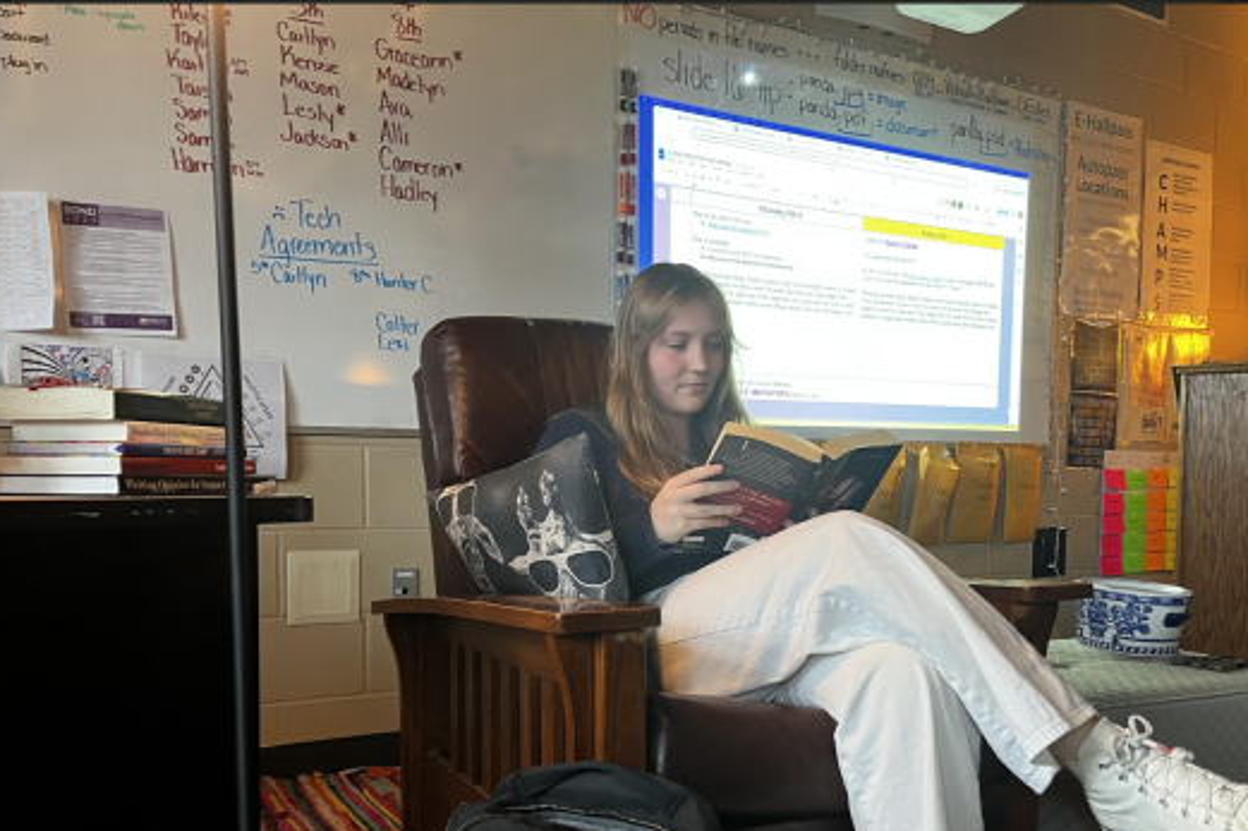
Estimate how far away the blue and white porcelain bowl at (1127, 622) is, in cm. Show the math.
Opposite edges: (1076, 605), (1189, 619)
Actual span ≈ 18.9 cm
Apparent span = √((1189 − 1076)² + (619 − 605)²) = 114 px
Focal length ≈ 1080 px
Distance from the camera = focal length × actual span / apparent span = 1080 × 18.9 / 114 = 179.1 cm
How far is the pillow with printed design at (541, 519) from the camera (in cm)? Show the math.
Opposite edges: (570, 438), (615, 604)
Actual span ≈ 21.2 cm
Apparent span = √((615 − 570)² + (604 − 438)²) = 172 px
Distance from the camera = focal length × actual span / apparent span = 1080 × 21.2 / 172 = 133.1 cm
